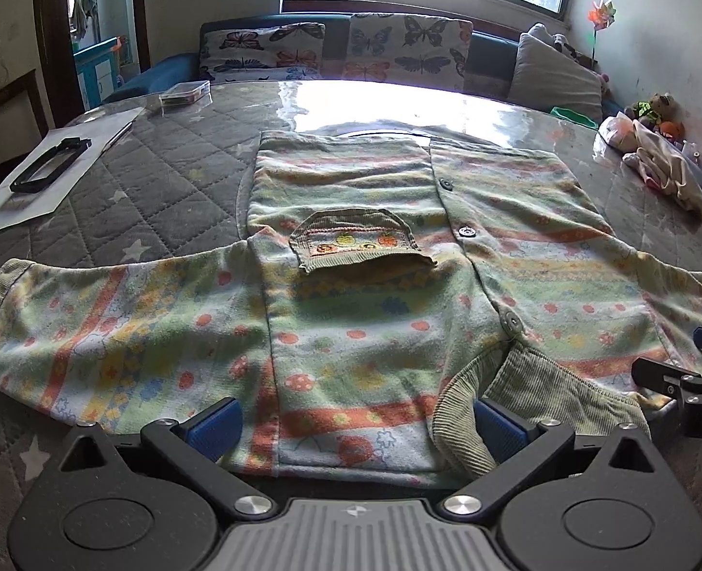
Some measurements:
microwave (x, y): microwave not visible
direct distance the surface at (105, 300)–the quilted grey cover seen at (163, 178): 155 mm
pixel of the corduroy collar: (525, 391)
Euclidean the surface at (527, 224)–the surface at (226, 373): 258 mm
